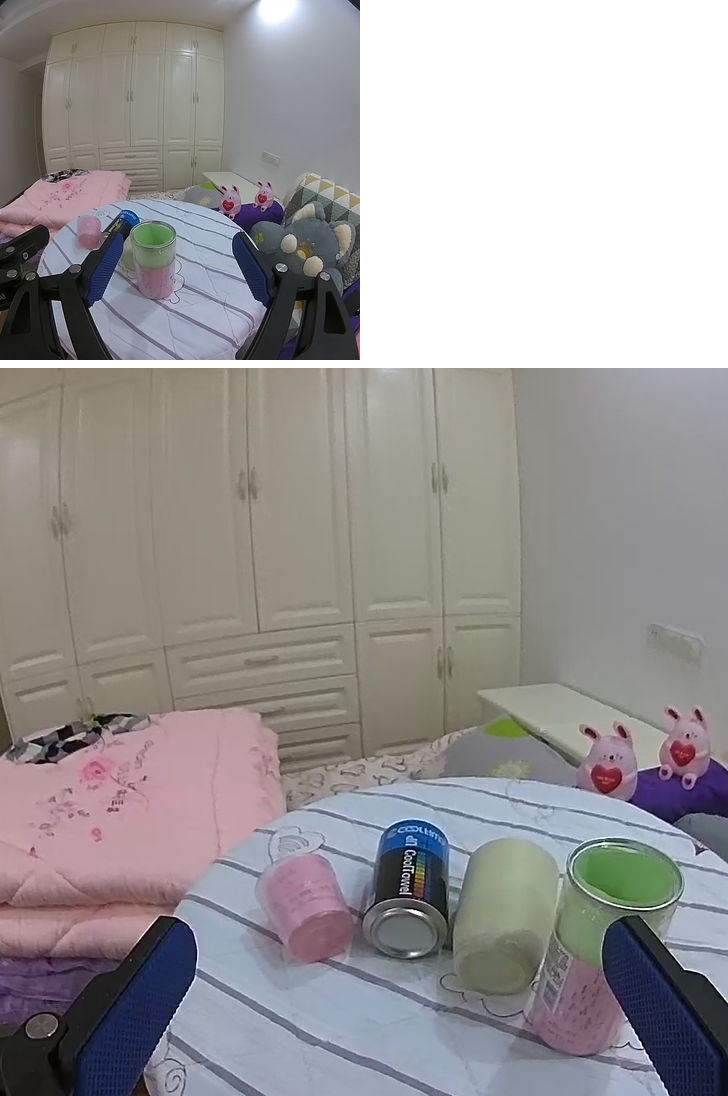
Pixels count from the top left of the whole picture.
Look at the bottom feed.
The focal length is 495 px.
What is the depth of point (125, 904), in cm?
76.2
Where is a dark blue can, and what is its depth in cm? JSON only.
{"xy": [408, 893], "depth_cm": 35.0}
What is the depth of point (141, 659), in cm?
174.4
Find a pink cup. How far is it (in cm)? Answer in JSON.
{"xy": [305, 908], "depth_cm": 35.1}
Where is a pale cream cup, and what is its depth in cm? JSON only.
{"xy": [500, 917], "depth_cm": 32.0}
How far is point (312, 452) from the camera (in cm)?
162.2
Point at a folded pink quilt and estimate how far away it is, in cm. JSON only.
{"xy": [88, 844], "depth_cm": 79.3}
